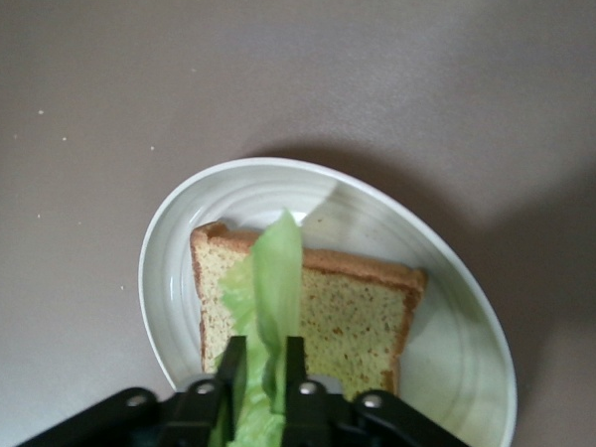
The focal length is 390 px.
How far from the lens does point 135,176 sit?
23.5 centimetres

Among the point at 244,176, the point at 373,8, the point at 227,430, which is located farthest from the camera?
the point at 244,176

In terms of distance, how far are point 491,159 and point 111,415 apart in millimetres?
150

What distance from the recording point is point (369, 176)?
0.167 metres

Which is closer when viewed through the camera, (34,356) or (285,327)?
(285,327)

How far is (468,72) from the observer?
0.455 feet

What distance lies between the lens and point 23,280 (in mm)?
346

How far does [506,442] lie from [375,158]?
123 millimetres

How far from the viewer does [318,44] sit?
0.160m

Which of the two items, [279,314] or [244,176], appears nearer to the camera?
[279,314]

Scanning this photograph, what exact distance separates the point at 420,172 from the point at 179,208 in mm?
118

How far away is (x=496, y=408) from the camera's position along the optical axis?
5.99 inches

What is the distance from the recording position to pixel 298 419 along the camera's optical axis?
10.0 centimetres

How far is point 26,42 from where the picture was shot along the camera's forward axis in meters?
0.243

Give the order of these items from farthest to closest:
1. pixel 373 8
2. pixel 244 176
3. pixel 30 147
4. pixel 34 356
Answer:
pixel 34 356, pixel 30 147, pixel 244 176, pixel 373 8

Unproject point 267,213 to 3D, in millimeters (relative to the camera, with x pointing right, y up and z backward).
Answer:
(-15, 5, -185)

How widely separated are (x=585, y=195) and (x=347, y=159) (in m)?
0.088

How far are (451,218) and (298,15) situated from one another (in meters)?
0.105

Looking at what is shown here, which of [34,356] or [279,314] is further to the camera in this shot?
[34,356]

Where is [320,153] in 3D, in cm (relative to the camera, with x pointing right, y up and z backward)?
(1.0, 3.2, -17.4)

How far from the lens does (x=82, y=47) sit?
22.2cm

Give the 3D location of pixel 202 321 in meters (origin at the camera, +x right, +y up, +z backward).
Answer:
(-0.052, -0.053, -0.208)

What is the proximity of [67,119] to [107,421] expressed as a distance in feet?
0.709
